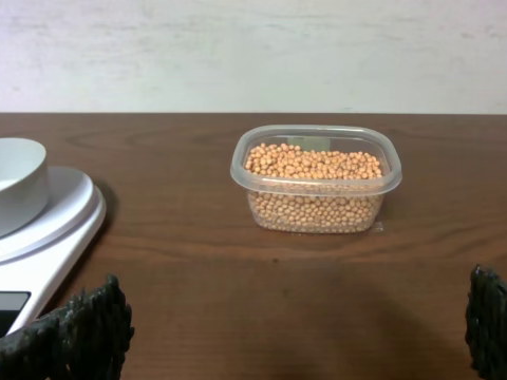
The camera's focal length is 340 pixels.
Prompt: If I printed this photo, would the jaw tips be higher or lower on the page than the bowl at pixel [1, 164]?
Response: The jaw tips are lower in the photo.

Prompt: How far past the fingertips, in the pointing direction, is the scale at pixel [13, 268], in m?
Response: Something like 0.151 m.

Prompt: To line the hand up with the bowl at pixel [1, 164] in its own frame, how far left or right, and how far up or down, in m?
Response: You'd move 0.284 m left and 0.045 m down.

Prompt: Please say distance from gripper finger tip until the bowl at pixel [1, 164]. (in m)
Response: My estimate: 0.374 m.

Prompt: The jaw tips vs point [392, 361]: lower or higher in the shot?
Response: The jaw tips are higher in the shot.

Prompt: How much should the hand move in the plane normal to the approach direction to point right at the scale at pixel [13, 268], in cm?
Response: It's 22.8 cm left and 10.4 cm down.

